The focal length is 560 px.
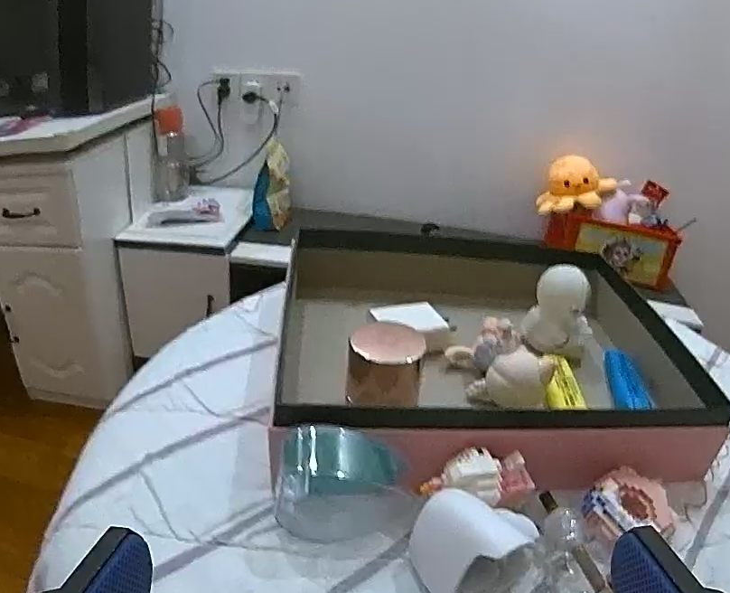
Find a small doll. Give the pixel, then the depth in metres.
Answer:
[518,372], 0.338 metres

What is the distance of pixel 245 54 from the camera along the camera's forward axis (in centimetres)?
141.3

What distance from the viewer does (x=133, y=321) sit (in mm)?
1380

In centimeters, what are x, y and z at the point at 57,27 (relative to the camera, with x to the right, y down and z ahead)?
(-72.3, -66.5, 107.1)

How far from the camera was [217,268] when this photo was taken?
1.287 metres

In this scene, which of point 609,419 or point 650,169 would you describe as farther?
point 650,169

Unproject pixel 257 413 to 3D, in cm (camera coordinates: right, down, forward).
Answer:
(-6.7, 7.2, 33.6)

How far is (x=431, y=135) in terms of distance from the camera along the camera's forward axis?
4.825 feet

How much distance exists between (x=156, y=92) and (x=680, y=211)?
61.79 inches

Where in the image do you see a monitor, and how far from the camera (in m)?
[1,31], 1.239 m

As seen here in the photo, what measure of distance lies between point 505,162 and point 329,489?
1.379 m

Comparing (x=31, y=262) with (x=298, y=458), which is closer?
(x=298, y=458)

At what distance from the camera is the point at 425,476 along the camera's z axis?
0.285 metres

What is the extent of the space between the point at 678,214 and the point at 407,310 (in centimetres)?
141.9

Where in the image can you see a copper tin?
(386, 362)

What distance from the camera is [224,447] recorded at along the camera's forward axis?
0.306m

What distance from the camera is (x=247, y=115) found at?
1.477 m

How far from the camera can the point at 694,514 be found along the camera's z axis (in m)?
0.281

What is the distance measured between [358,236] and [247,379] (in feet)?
0.541

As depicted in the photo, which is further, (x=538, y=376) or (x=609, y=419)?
(x=538, y=376)

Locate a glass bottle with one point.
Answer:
[570,563]

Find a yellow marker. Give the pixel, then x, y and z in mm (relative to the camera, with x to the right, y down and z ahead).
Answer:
(564, 384), at (138, 59, 364)

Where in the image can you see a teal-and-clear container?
(330,482)
